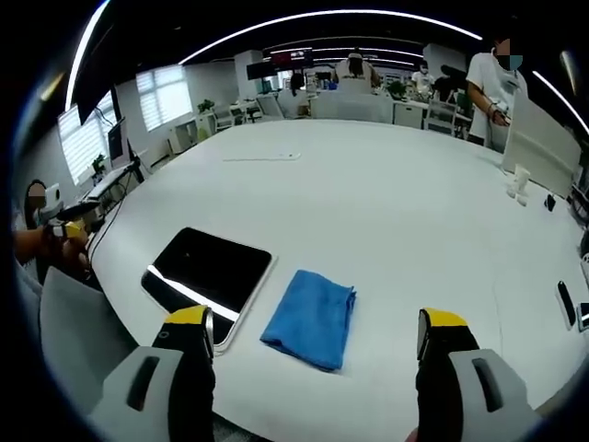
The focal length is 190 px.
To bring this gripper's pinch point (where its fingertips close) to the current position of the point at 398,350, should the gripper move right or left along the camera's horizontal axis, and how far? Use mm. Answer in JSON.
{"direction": "right", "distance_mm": 88}

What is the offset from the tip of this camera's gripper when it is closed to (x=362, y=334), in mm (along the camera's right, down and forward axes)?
(51, 63, 50)

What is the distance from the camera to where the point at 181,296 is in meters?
0.219

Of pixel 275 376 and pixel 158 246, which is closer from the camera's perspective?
pixel 275 376

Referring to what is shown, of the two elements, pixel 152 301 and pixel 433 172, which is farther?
pixel 433 172

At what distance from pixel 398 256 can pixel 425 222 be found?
0.328 ft

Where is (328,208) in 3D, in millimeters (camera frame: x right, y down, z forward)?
(42, -28, 340)

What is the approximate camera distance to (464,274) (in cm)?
20.3

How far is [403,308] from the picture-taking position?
19.1 centimetres

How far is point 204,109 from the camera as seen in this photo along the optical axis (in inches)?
127.66

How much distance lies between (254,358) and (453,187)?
51.1 cm

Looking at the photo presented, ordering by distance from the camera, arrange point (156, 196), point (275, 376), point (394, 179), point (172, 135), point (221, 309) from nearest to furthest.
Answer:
point (275, 376) → point (221, 309) → point (394, 179) → point (156, 196) → point (172, 135)

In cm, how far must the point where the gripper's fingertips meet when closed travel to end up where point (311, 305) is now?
7.5

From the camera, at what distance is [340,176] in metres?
0.421

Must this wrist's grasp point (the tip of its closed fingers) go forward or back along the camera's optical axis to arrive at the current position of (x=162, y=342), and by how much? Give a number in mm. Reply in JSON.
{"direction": "back", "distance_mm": 70}

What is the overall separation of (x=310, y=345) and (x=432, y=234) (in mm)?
250

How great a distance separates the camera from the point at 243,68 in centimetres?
393.0

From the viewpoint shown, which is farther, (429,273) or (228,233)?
(228,233)

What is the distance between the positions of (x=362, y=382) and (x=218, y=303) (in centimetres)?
19.0

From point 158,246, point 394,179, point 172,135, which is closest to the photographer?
point 158,246

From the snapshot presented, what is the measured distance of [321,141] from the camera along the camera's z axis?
60.9 cm

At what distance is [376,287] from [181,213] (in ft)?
1.362

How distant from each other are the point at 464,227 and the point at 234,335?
0.401 metres

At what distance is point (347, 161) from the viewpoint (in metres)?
0.474

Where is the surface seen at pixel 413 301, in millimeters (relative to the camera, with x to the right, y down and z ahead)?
(133, 94, 195)

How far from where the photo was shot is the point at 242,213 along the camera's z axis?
0.353 metres

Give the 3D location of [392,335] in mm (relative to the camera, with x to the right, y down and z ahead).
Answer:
(96, 122, 171)
